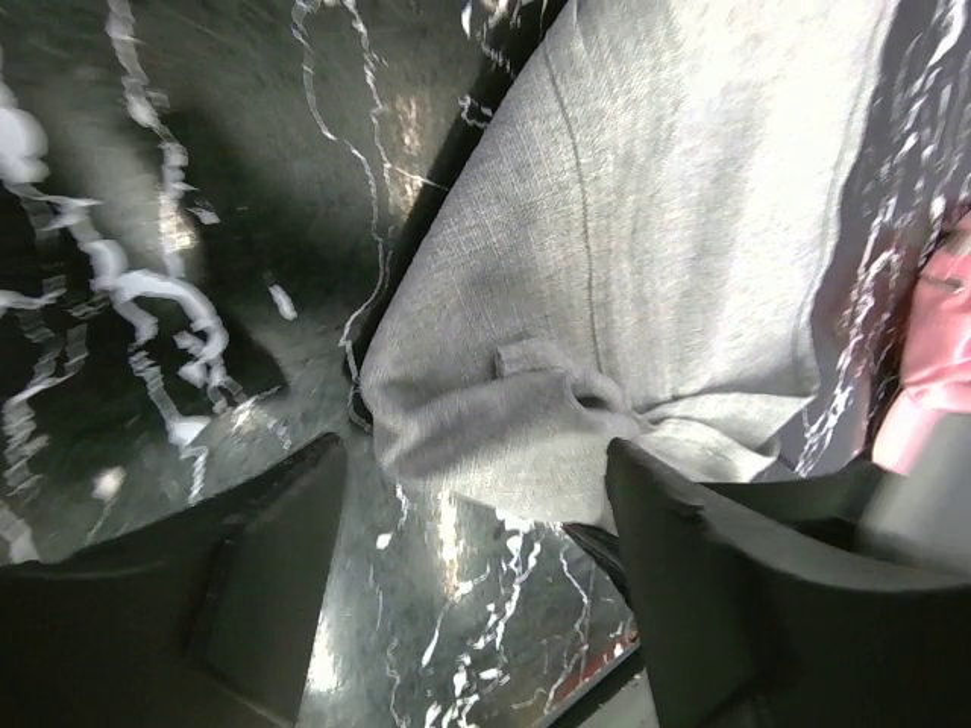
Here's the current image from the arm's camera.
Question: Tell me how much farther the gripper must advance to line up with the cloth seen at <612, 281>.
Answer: Roughly 8.9 centimetres

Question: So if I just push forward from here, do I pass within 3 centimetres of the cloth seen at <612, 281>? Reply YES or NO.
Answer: NO

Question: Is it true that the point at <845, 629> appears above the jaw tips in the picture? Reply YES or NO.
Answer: NO

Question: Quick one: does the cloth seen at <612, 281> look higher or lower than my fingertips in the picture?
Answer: Higher

